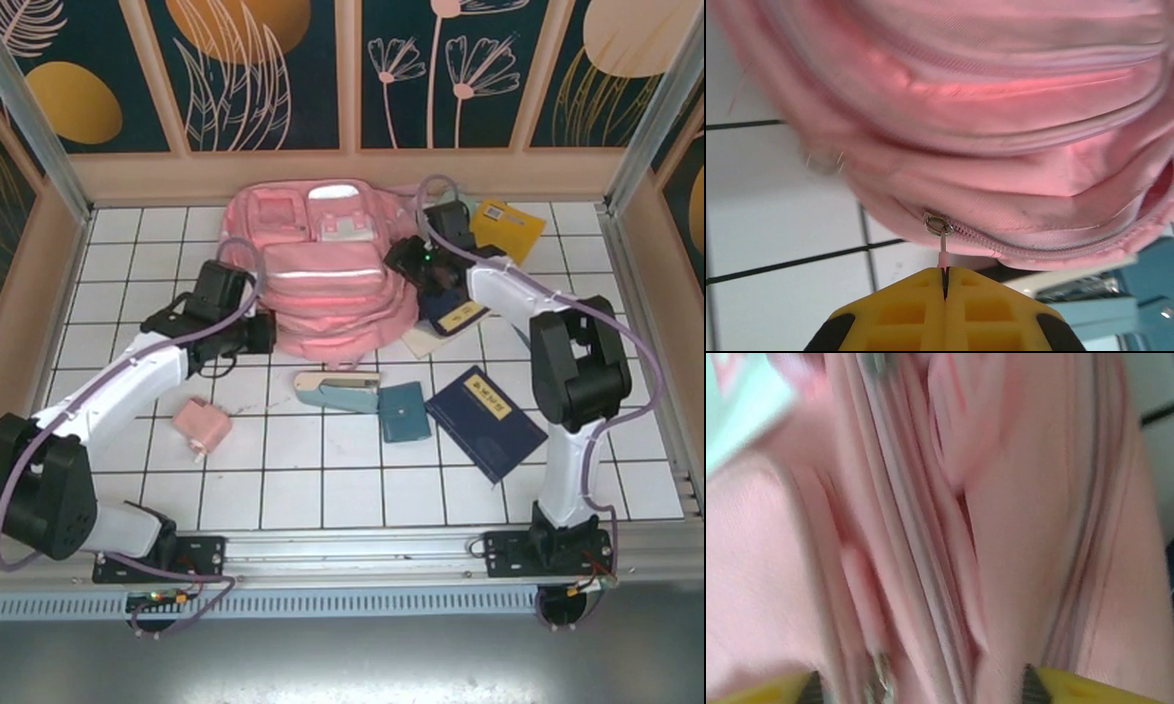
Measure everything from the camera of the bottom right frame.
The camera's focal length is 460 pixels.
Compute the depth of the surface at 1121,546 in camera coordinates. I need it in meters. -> Approximately 0.131 meters
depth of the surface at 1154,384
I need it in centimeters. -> Approximately 15.1 centimeters
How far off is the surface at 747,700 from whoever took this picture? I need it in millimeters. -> Approximately 75 millimeters
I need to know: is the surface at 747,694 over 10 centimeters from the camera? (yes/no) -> No
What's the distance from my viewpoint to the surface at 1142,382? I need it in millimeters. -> Approximately 154 millimeters
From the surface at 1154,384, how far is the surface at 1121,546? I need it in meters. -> Approximately 0.059 meters
